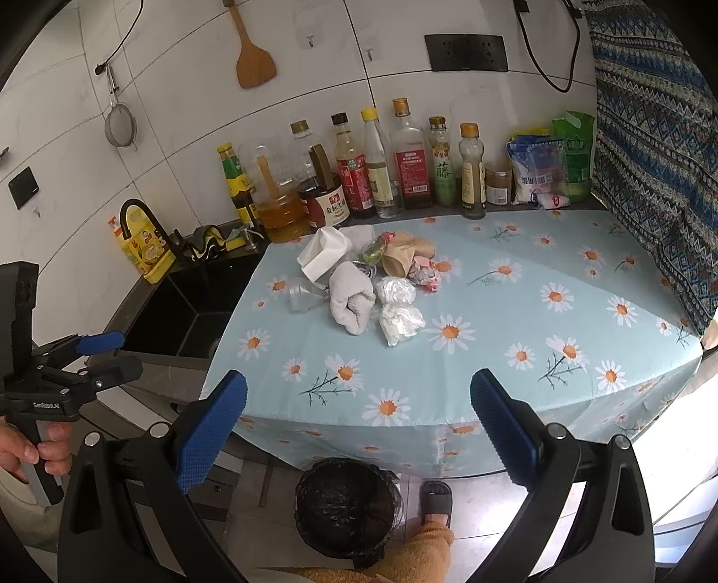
Seen from the camera, point <178, 476> lies at a depth of 54 millimeters.
The camera sees point <264, 482> at a depth of 993 millimeters.
The camera sees point <224, 120> at a depth of 521 millimeters.
Between point <133, 407> and point <253, 93>, the lens is nearest to point <253, 93>.
Between point <238, 267> and point <349, 337>, the nearer to the camera turns out to be point <349, 337>.
Going straight from point <178, 476> to point <264, 482> covers 1276 millimeters.
Measured point to point, point <224, 120> and point <349, 337> are 600 millimeters apart.
